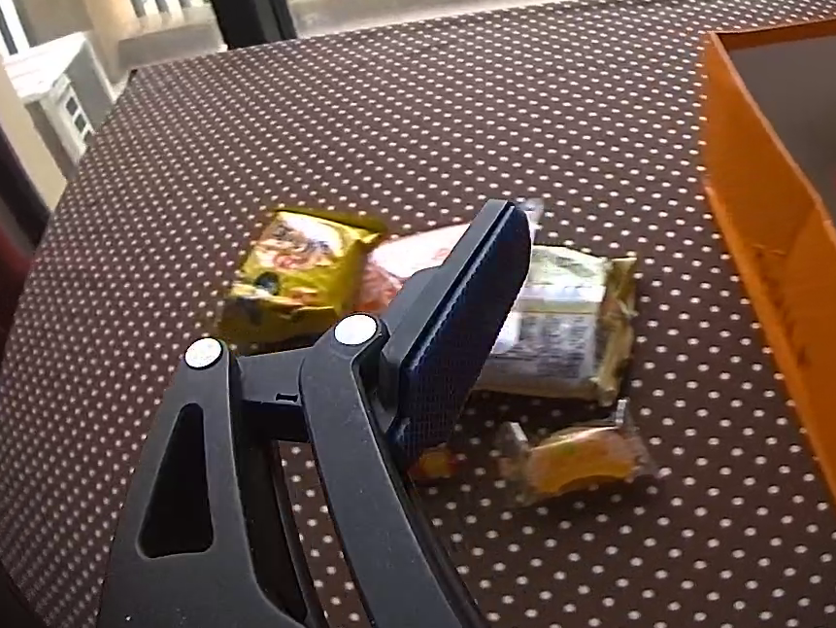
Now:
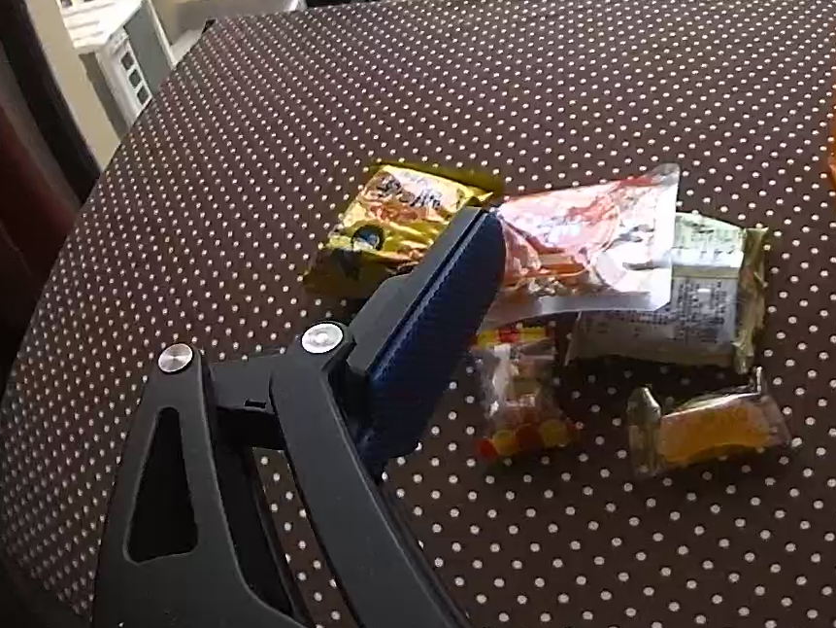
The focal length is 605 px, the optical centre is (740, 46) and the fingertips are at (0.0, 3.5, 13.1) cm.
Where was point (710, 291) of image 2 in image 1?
[570, 326]
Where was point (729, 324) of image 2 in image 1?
[589, 359]
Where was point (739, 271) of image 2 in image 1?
[600, 305]
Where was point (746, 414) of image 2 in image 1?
[605, 448]
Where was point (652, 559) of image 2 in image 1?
[533, 583]
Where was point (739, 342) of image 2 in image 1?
[598, 377]
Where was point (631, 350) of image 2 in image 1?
[502, 385]
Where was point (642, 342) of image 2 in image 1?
[510, 378]
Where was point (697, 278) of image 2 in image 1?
[558, 314]
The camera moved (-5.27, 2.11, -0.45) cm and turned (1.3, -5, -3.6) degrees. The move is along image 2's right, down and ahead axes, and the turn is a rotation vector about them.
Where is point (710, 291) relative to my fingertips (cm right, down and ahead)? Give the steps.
In image 1: (570, 326)
Lens distortion: too large to triangulate
Estimated depth ≈ 26.2 cm
Right of the camera ≈ -1.4 cm
Down from the camera ≈ 11.3 cm
Offset = (right, down, depth) − fingertips = (-1.4, 11.3, 26.2) − (0.0, 3.5, 13.1) = (-1.4, 7.8, 13.1) cm
Would closing now pinch that exact spot? no
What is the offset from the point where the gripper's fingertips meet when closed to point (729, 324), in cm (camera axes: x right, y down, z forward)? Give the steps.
In image 1: (589, 359)
Lens distortion: too large to triangulate
Estimated depth ≈ 24.8 cm
Right of the camera ≈ -0.5 cm
Down from the camera ≈ 12.3 cm
Offset = (right, down, depth) − fingertips = (-0.5, 12.3, 24.8) − (0.0, 3.5, 13.1) = (-0.5, 8.8, 11.7) cm
Would closing now pinch that exact spot? no
